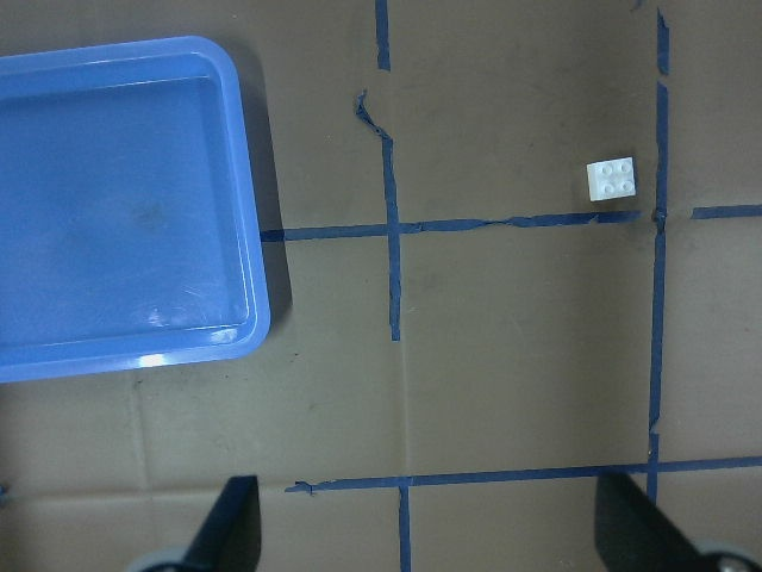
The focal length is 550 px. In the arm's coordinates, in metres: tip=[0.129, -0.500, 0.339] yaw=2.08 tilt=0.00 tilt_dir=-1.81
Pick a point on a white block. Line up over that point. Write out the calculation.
White block: at (610, 178)
Spot straight below the gripper: (398, 315)
Error right in the image ≈ 0.180 m
Error up in the image ≈ 0.117 m
Image right, in the arm's axes = (cos(yaw), sin(yaw)) = (cos(2.08), sin(2.08)) = (-0.487, 0.873)
Image up, in the arm's axes = (-sin(yaw), cos(yaw)) = (-0.873, -0.487)
Move = error right × image right + error up × image up = 0.180 × (-0.487, 0.873) + 0.117 × (-0.873, -0.487) = (-0.190, 0.100) m
Goal = tip + move = (0.129, -0.500) + (-0.190, 0.100) = (-0.061, -0.400) m
Distance to move = √((-0.190)² + 0.100²) = 0.215 m
Lined up already (within 0.02 m)? 0.215 ≥ 0.02, so no
